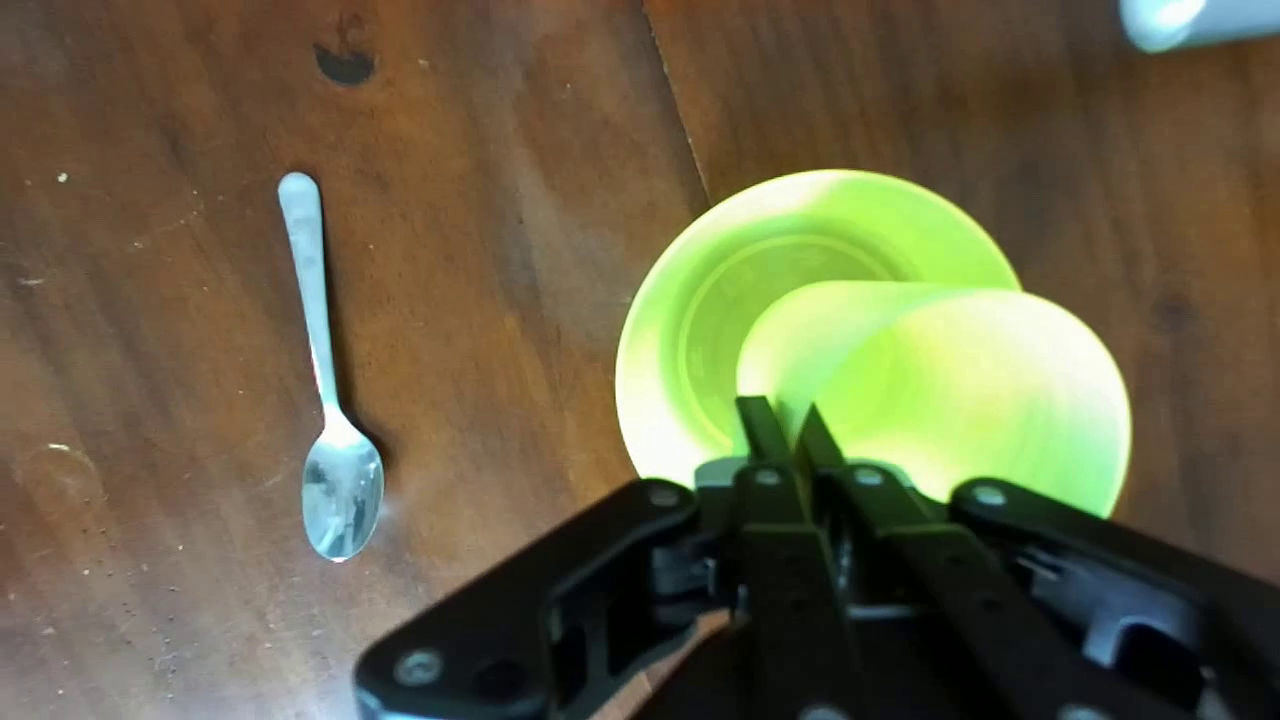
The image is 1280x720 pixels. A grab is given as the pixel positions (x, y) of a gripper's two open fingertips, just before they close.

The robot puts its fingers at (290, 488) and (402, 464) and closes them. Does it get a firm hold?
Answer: Yes

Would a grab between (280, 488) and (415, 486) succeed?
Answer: Yes

